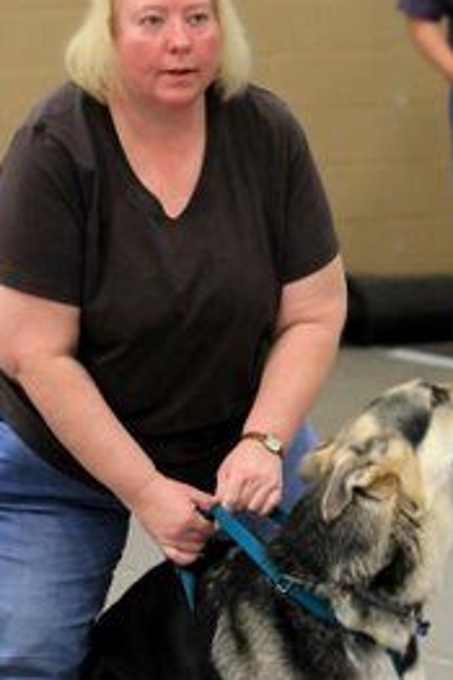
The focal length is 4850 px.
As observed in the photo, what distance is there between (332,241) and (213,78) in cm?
43

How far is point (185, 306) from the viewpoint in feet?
26.2

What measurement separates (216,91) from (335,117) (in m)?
12.6

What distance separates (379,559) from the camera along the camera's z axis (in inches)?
310

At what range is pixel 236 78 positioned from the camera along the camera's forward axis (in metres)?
8.15

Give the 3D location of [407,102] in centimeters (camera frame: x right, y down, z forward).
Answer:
(78, -103, 2097)

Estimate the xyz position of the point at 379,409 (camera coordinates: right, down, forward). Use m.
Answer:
(0.25, 0.12, 8.07)

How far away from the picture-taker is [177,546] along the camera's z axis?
799 cm

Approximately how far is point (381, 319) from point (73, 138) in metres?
11.9

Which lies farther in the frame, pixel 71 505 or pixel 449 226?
pixel 449 226

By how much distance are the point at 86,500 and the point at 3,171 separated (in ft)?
1.98

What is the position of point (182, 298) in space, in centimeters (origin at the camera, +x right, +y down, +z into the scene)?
(-7, -7, 798)

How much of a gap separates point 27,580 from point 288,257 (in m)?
0.71

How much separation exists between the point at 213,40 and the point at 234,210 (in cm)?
31

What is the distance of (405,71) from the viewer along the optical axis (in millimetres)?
20908

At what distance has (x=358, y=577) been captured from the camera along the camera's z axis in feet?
25.8

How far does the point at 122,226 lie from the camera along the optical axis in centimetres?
797

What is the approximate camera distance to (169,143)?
8.06 meters

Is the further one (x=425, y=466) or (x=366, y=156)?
(x=366, y=156)

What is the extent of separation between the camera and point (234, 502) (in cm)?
800

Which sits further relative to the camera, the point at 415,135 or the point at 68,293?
the point at 415,135
